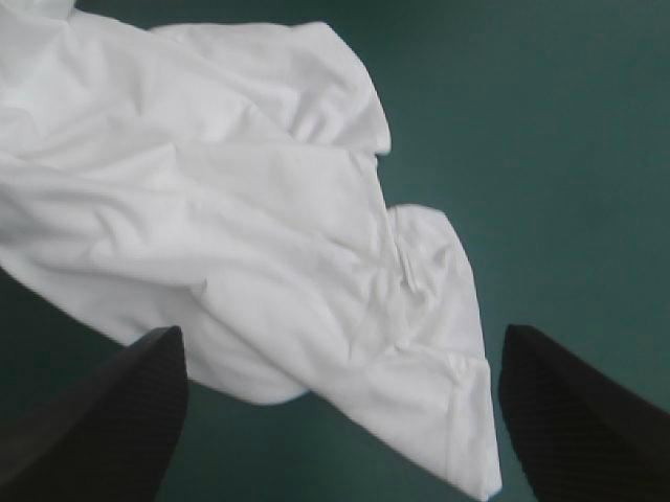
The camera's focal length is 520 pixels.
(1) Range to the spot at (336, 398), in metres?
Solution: 0.322 metres
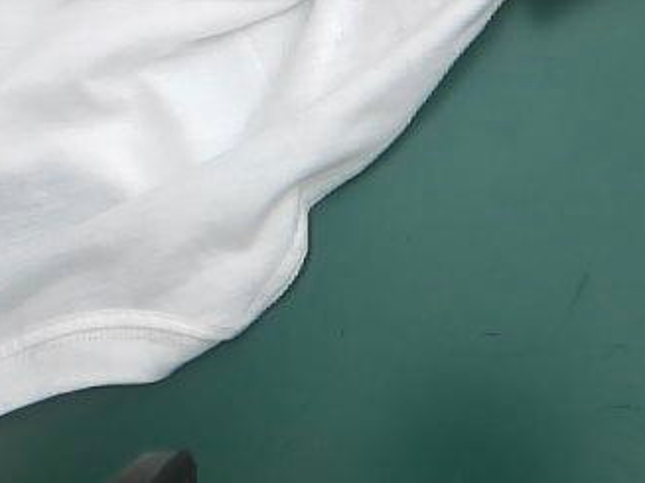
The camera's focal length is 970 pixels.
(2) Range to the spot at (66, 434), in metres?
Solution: 0.366 metres
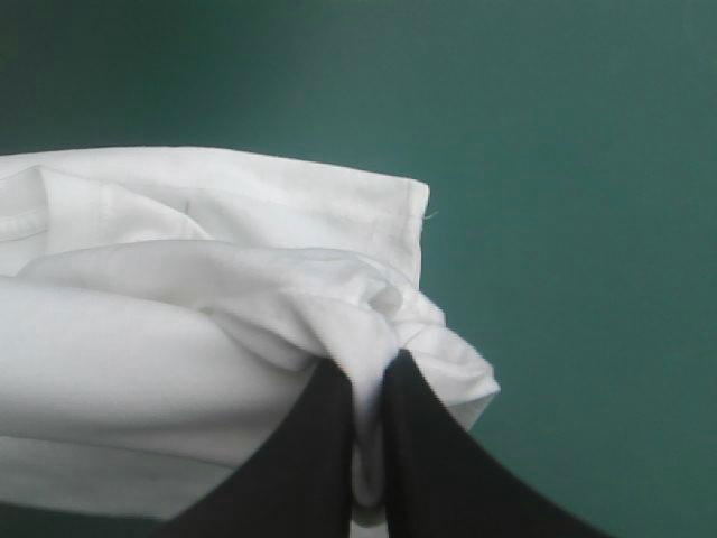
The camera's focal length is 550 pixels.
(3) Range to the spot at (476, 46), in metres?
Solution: 0.289 metres
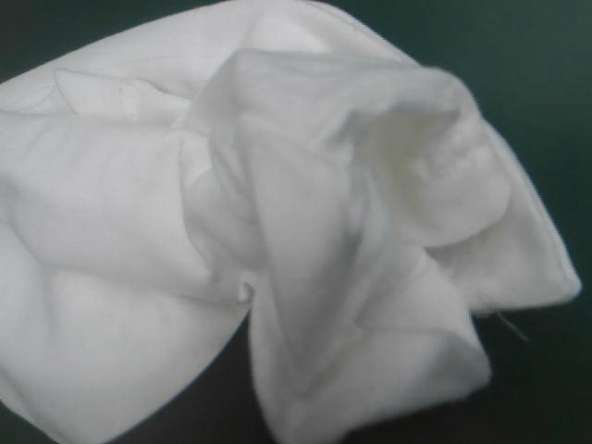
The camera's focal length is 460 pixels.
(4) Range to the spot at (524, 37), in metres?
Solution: 0.102 metres
